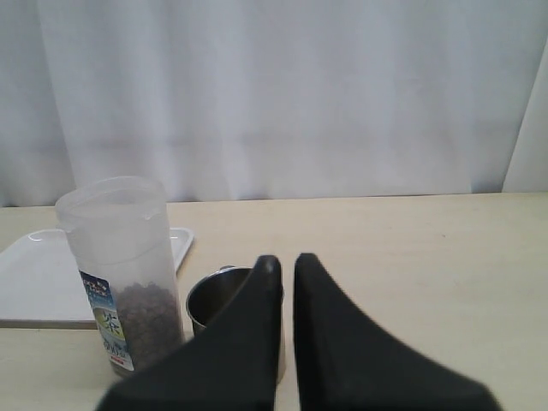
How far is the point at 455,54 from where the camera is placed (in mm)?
608

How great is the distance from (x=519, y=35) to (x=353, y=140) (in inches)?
10.53

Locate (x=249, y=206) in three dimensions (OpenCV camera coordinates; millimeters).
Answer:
(-40, 31, 710)

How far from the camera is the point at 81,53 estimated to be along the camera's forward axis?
0.646m

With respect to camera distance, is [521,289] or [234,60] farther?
[234,60]

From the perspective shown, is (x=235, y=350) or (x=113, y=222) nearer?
(x=235, y=350)

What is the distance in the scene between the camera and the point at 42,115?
699 mm

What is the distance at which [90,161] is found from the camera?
2.400 ft

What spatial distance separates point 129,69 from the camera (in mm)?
652

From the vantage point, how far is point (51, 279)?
54.1cm

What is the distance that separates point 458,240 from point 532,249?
86mm

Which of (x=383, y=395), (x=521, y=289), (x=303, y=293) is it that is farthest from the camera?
(x=521, y=289)

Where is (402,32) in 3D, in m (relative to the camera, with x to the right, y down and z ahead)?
(0.182, -0.220, 0.599)

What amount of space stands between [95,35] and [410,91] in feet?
1.564

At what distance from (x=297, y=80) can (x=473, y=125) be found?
0.919ft

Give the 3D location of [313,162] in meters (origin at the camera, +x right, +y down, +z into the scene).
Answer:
(0.068, -0.044, 0.702)

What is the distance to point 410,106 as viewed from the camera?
25.48 inches

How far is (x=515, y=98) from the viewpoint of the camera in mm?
632

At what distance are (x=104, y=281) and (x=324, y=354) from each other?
11.96 inches

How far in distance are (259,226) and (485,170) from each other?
1.234 ft

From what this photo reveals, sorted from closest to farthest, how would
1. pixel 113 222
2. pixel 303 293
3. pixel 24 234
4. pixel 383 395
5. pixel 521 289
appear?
1. pixel 383 395
2. pixel 303 293
3. pixel 113 222
4. pixel 521 289
5. pixel 24 234

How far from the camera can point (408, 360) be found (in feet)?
0.213
